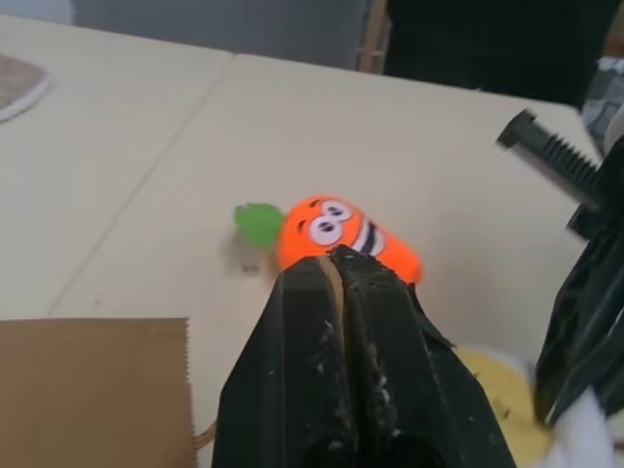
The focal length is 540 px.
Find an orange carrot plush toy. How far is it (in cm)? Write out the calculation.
Location: (324, 222)
Endpoints: (237, 224), (405, 244)
Size in the image = √((405 - 237)² + (244 - 224)²) = 169 px
True size ≈ 10.2 cm
Depth = focal length × true size / size in the image = 540 × 10.2 / 169 = 32.6 cm
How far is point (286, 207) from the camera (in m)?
0.39
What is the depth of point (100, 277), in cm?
32.5
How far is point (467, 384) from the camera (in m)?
0.07
